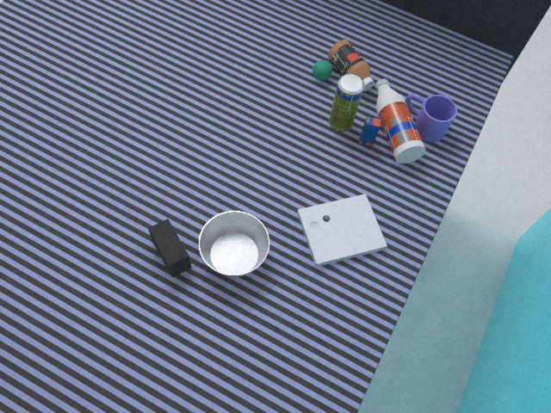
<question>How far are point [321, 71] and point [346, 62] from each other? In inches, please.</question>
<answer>approximately 2.3 inches</answer>
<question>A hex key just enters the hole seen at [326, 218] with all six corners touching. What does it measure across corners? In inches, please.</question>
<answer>approximately 0.6 inches</answer>
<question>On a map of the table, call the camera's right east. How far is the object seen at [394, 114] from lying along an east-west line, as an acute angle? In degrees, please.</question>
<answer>approximately 77°</answer>
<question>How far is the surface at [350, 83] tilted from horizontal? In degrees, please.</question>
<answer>approximately 0°</answer>
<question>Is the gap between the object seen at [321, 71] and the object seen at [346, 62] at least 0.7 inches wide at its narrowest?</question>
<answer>no</answer>
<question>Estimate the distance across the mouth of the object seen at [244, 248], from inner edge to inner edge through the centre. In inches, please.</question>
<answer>approximately 5.0 inches</answer>
